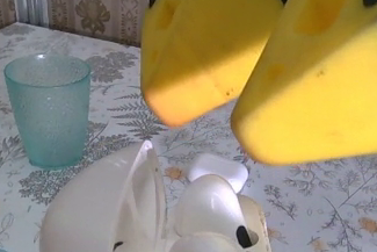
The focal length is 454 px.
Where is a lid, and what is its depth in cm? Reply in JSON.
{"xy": [101, 244], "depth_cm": 6.3}
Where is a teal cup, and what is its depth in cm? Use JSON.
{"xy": [46, 108], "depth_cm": 40.3}
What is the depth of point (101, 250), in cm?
6.2
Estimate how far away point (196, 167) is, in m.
0.456
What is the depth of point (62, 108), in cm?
40.9
